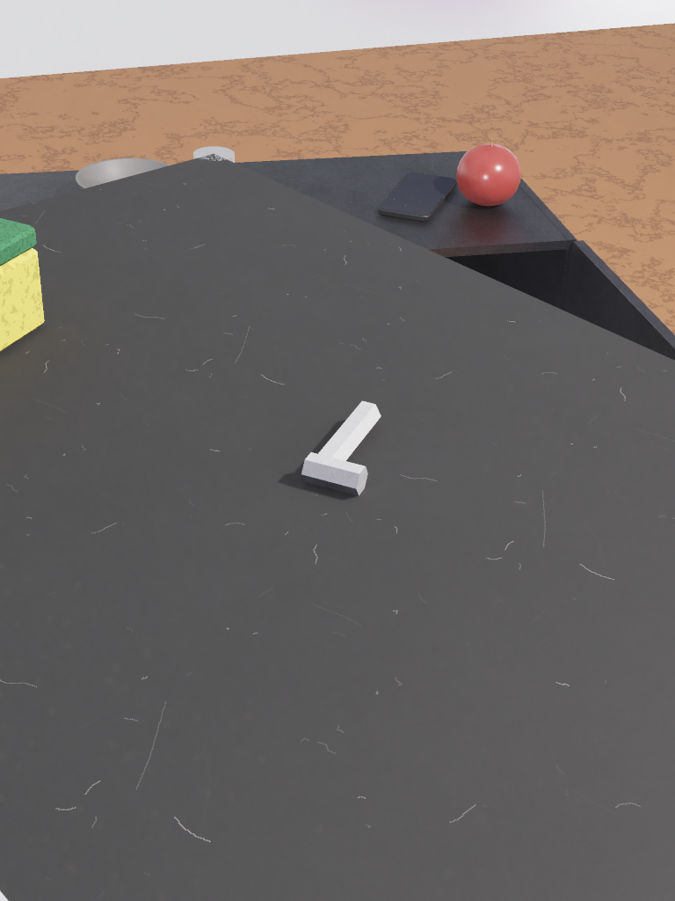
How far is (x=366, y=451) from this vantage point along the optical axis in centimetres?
34.4

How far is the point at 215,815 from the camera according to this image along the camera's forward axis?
0.786 ft

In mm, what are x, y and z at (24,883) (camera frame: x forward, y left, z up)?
(226, 53, -74)

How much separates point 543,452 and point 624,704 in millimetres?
94

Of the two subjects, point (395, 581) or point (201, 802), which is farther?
point (395, 581)

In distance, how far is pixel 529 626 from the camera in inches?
11.28

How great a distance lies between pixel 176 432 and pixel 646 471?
0.403 ft

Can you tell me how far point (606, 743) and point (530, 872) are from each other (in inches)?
1.45

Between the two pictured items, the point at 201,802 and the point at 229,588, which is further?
the point at 229,588

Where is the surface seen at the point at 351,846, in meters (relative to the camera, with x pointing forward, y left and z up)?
(0.234, -0.002, -0.070)

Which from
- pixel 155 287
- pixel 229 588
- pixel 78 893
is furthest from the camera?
pixel 155 287

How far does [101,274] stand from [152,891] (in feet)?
0.812

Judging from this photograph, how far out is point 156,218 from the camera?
470 millimetres

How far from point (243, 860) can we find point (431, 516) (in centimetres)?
11.2

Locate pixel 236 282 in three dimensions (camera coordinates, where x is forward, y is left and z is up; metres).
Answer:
(0.427, 0.033, 0.054)

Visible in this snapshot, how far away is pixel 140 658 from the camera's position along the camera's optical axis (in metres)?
0.274

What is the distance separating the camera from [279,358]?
0.385m

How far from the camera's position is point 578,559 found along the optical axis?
308mm

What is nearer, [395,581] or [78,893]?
[78,893]

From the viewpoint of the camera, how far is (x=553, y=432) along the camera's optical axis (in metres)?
0.355

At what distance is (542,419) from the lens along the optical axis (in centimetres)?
36.1

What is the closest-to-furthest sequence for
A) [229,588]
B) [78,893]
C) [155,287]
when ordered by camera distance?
[78,893], [229,588], [155,287]

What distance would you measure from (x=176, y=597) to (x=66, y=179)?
152.7cm
